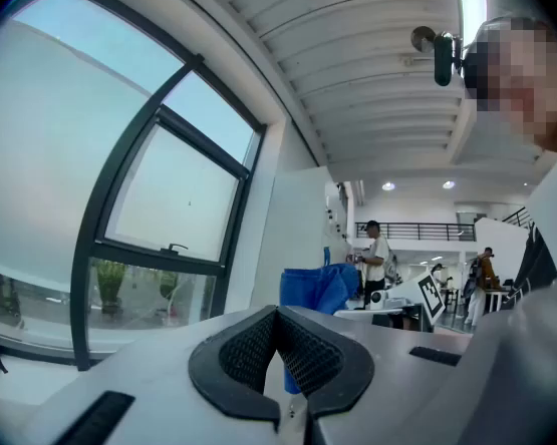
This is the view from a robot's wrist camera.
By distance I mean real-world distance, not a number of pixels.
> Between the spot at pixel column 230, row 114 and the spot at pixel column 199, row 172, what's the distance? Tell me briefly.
Somewhere around 0.83 m.
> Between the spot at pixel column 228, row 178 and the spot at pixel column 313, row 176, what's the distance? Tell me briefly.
Somewhere around 0.80 m.
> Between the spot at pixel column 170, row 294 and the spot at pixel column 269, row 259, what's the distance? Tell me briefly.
Somewhere around 0.85 m.
